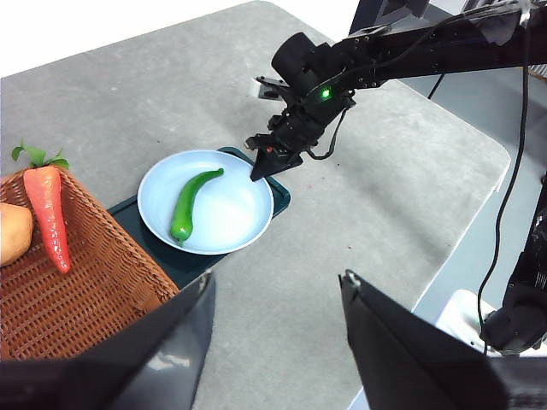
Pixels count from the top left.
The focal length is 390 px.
depth to the point at (141, 184)	58.0 centimeters.
the point at (52, 207) observed depth	48.9 centimeters.
the point at (197, 383) camera distance	11.1 centimeters.
